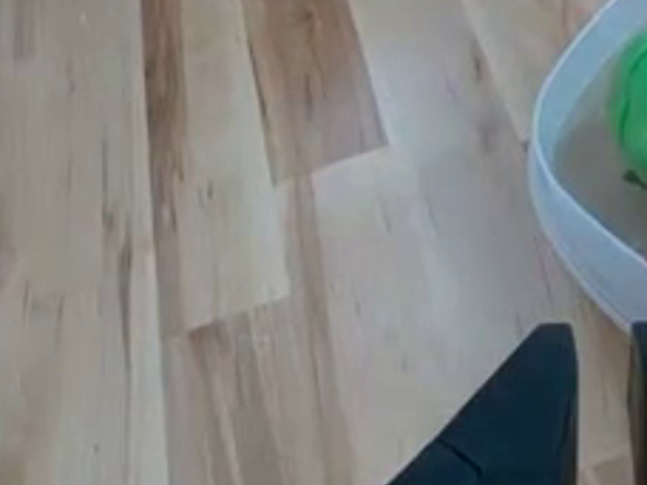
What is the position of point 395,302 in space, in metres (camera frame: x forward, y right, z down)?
(0.297, 0.024, 0.019)

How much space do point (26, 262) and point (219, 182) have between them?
73 millimetres

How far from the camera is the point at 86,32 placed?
433 millimetres

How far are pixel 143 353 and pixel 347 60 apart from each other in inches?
5.35

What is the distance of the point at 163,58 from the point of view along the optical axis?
1.331 ft

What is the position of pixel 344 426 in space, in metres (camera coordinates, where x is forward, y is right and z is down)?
(0.278, 0.007, 0.054)

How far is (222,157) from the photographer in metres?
0.36

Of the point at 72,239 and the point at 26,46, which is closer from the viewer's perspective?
the point at 72,239

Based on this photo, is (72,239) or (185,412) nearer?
(185,412)

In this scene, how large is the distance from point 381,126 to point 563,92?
0.317 feet

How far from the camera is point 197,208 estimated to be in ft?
1.14

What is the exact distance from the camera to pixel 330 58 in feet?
1.23

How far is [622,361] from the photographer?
0.849 feet

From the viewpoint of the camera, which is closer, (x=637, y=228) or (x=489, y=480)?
(x=489, y=480)

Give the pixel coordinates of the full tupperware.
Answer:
[577,245]

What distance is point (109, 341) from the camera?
1.066ft

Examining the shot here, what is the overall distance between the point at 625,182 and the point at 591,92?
3.3cm

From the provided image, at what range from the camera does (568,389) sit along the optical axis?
0.09 metres
